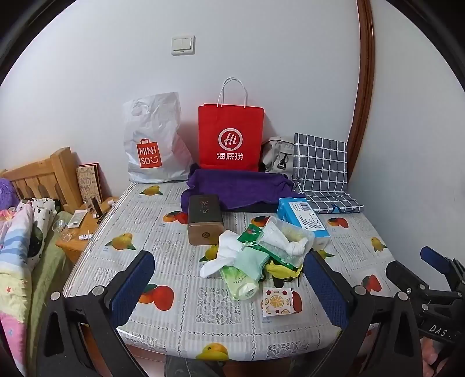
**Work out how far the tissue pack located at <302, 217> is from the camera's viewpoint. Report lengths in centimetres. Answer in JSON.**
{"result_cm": 42.1}

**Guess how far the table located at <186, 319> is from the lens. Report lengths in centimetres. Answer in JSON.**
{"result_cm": 25.7}

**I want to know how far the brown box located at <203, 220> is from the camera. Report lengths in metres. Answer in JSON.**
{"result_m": 0.388}

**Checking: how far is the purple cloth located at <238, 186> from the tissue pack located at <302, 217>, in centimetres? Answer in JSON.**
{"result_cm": 27.9}

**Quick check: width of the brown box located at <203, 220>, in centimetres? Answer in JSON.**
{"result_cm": 7.8}

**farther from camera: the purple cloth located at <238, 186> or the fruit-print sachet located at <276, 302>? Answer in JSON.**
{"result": "purple cloth"}

